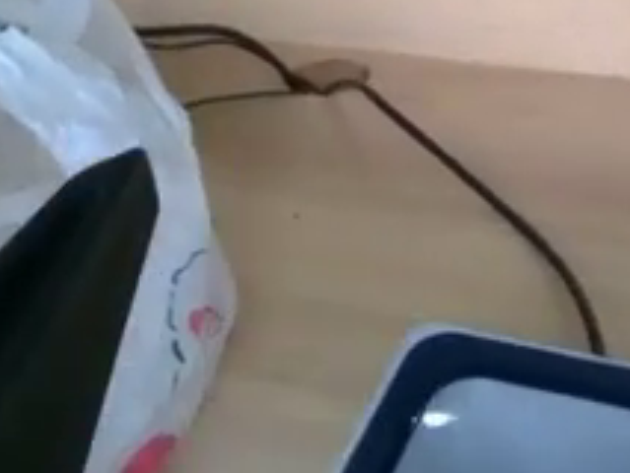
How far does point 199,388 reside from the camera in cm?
32.8

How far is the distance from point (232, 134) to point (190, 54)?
0.097m

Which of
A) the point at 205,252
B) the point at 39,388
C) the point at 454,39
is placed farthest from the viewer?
the point at 454,39

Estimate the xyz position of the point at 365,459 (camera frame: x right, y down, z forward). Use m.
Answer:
(0.012, 0.052, 0.229)

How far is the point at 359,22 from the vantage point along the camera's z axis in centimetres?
52.3

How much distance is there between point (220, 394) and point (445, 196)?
13.2 cm

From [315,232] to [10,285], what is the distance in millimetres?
314

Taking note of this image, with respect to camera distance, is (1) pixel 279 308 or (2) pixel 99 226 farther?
(1) pixel 279 308

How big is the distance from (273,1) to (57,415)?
47.2 cm

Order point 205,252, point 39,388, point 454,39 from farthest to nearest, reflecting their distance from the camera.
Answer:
point 454,39 → point 205,252 → point 39,388

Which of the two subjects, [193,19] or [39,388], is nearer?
[39,388]

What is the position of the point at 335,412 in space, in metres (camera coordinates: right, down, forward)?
(0.008, 0.058, 0.324)

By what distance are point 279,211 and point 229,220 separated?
0.072 feet

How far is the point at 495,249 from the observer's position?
37.5 cm

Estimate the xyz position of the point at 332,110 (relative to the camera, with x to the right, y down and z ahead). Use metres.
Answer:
(0.010, -0.062, 0.482)

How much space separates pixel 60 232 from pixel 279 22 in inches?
18.15

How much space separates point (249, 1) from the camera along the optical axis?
0.551 metres

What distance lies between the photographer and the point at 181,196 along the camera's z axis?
347 mm

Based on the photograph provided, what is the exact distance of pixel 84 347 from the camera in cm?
10.1

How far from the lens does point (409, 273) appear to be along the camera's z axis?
377 millimetres

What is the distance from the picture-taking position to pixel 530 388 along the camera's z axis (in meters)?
0.238

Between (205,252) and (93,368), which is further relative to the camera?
(205,252)

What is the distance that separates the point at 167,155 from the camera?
1.171 ft
